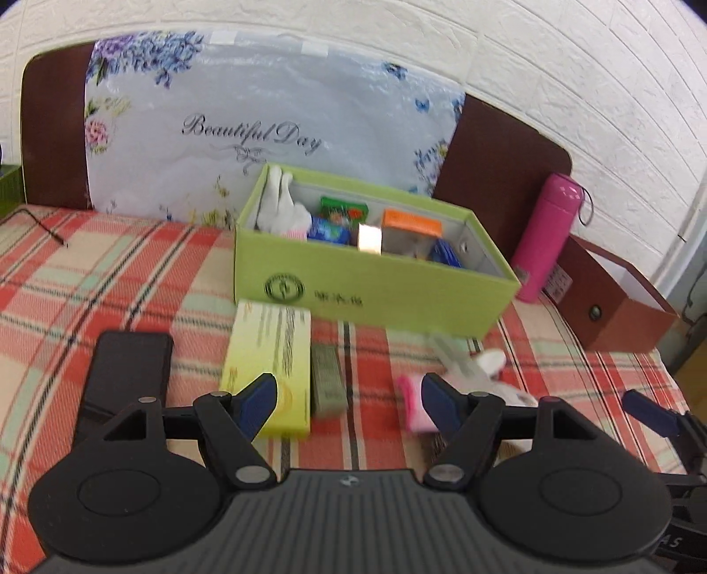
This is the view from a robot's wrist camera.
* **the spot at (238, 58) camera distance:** 11.1 in.
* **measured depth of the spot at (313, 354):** 10.4 in.
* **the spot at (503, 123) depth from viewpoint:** 13.8 in.
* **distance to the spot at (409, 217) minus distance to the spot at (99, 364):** 5.1 in.
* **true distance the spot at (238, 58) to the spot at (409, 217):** 10.6 in.
